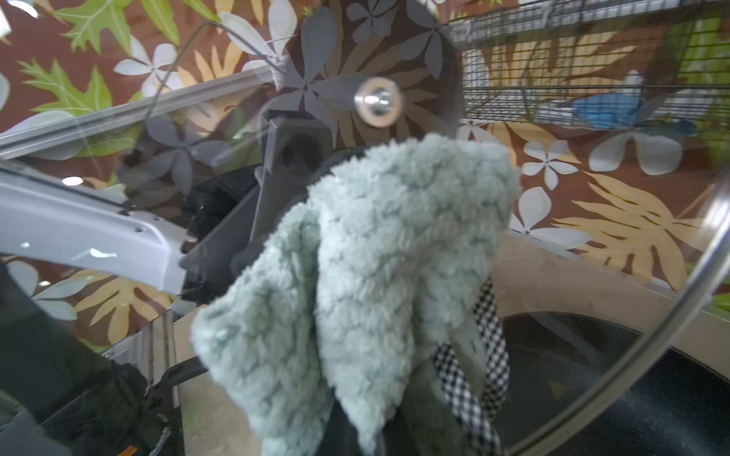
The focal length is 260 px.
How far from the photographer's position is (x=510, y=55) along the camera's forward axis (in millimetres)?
466

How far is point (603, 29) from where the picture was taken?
0.361 metres

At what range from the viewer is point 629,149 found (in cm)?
40.3

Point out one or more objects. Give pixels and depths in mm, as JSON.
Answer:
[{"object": "pale teal-green nubby cloth", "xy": [375, 256], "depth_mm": 62}]

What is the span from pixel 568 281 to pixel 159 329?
0.878 meters

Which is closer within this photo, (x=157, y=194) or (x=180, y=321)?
(x=157, y=194)

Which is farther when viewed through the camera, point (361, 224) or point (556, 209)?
point (556, 209)

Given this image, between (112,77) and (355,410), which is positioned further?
(112,77)

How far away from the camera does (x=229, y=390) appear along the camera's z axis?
63mm

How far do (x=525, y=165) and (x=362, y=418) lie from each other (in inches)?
24.12

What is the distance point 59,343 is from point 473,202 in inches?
18.20

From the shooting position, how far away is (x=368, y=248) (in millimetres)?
62

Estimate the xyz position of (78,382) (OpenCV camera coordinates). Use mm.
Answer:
(-335, 170, 301)

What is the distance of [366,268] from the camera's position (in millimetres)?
62

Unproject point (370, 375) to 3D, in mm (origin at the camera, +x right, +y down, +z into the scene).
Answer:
(2, 35, 65)

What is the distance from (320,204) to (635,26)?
52.1 cm

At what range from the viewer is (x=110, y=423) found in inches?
13.05

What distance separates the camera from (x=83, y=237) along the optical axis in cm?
20.1
